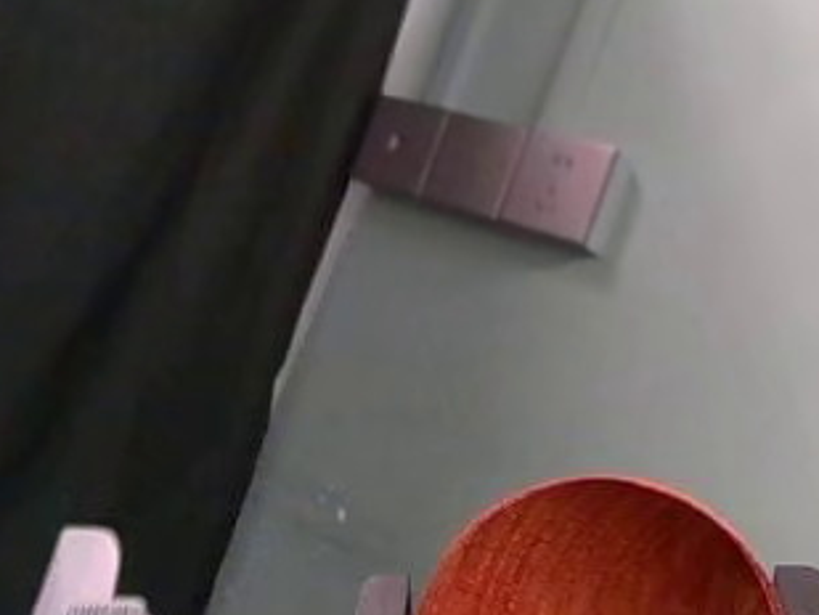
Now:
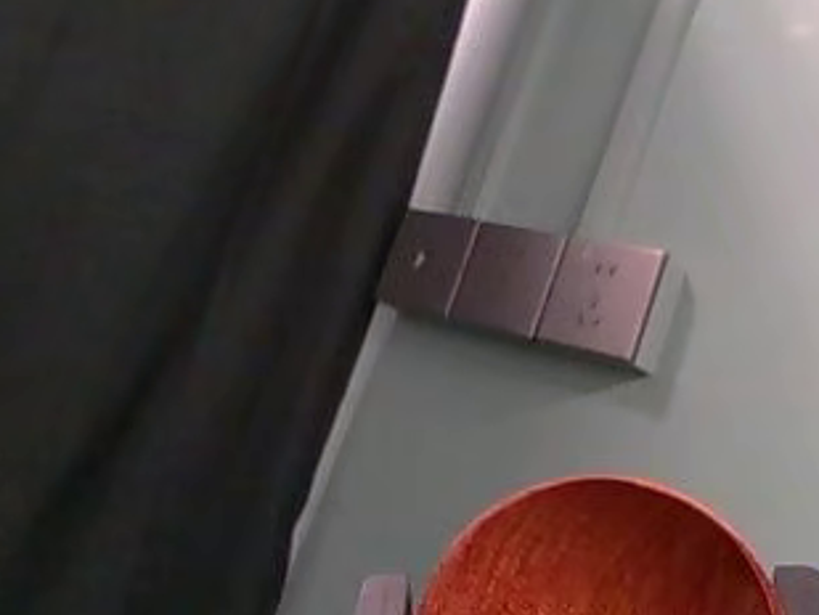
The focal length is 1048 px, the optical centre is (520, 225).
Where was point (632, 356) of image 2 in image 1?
[584, 240]
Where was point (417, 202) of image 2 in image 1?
[390, 90]
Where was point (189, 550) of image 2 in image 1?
[184, 395]
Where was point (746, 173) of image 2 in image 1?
[691, 80]
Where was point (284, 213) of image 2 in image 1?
[269, 95]
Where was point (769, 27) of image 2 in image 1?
out of view
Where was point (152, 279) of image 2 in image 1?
[149, 155]
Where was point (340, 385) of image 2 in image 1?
[318, 253]
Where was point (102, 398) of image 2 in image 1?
[105, 262]
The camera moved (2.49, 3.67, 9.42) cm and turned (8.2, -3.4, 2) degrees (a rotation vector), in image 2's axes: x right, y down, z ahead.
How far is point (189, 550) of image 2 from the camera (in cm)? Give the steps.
Same point in image 1: (184, 395)
Lens distortion: small
Without the rotation = (184, 395) rotated by (-8.2, 3.4, -2) degrees = (250, 560)
Disparity in x = 250 - 189 = 61 px
Pixels from centre = 250 - 520 = -270 px
Depth = (focal length * move right - pixels from centre * move ahead) / disparity = (1048 * 2.49 - (-270) * 9.42) / 61 = (2609.52 - (-2543.4)) / 61 = 5152.92 / 61 = 84.5 cm
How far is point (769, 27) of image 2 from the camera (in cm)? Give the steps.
Same point in image 1: out of view, so can't triangulate
Depth by eye: about 83.2 cm
